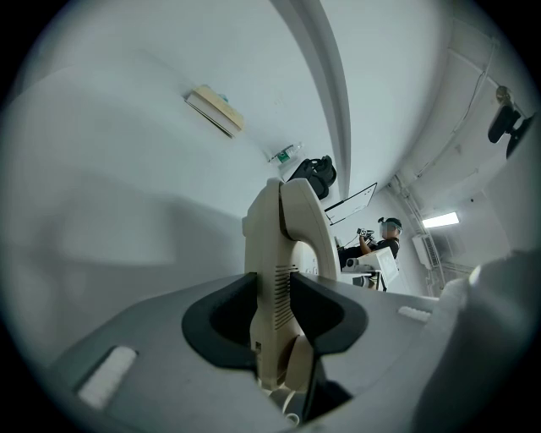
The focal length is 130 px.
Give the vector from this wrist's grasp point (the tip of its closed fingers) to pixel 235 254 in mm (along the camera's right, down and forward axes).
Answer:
(-75, 20, 115)

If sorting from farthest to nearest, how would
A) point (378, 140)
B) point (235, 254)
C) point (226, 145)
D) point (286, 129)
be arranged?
point (378, 140) → point (286, 129) → point (226, 145) → point (235, 254)

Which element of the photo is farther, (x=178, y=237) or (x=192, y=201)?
(x=192, y=201)

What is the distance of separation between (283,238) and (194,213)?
15.9 centimetres

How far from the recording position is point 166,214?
0.147 meters

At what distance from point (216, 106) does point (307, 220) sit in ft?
1.560

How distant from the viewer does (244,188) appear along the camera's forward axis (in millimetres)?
371

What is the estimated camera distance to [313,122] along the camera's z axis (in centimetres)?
97.8

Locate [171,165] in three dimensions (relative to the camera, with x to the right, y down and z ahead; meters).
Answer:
(-0.176, -0.085, 0.181)

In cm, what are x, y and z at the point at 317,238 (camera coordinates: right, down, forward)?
(3.8, 2.0, 10.4)

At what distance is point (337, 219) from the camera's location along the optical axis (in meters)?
2.575

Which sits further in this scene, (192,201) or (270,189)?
(192,201)

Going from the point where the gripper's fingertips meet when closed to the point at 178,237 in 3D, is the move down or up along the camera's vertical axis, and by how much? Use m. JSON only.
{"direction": "up", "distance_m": 0.022}

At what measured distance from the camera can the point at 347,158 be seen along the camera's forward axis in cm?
151.4

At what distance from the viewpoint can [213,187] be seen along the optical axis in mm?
256

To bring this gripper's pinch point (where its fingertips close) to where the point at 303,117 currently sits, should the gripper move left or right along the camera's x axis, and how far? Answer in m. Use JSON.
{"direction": "right", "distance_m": 0.262}

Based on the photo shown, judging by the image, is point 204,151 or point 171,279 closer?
point 171,279

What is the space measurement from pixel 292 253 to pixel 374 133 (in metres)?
1.829

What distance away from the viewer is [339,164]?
1682 mm

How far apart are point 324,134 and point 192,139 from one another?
4.329 feet

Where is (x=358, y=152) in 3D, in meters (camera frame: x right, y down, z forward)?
(1.107, -0.787, 1.354)

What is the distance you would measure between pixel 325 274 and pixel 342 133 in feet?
5.193

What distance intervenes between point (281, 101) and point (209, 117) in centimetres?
68.7

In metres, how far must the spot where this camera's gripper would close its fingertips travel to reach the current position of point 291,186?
0.080

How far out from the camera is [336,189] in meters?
2.425

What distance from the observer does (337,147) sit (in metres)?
1.352

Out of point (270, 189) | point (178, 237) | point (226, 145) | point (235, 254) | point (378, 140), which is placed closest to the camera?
point (270, 189)
